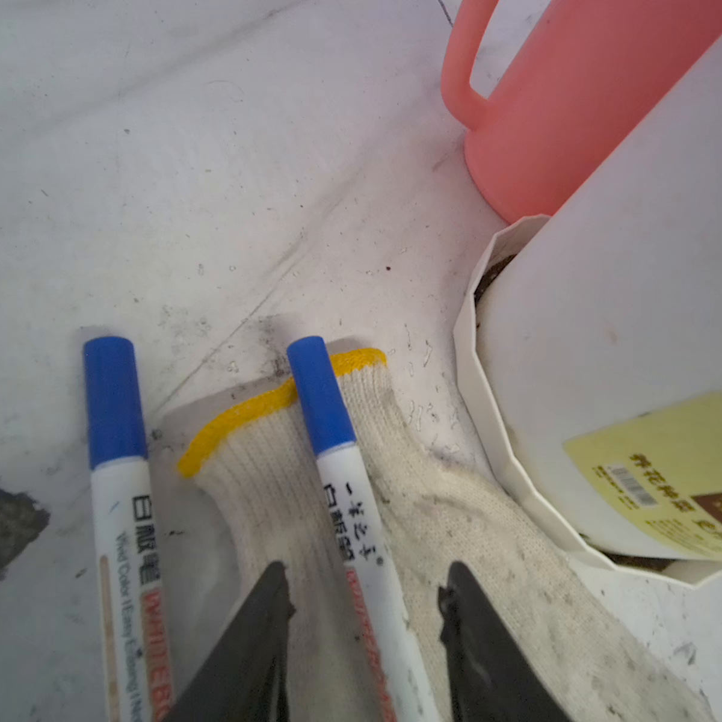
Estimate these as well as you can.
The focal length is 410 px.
Input: So if I just push forward from here, do I pass within 0.5 inches of the knitted glove at [268, 476]? Return a boolean.
Output: False
Input: In the gripper's frame of reference, is the plant pot at [679, 313] up or down from the jaws' axis, and how much?
Output: In the gripper's frame, the plant pot at [679, 313] sits relative to its pointing line, up or down, at 2.1 inches up.
Input: my fingertips and the capped pen at [355, 499], less than 2 inches apart? Return a boolean.
Output: True
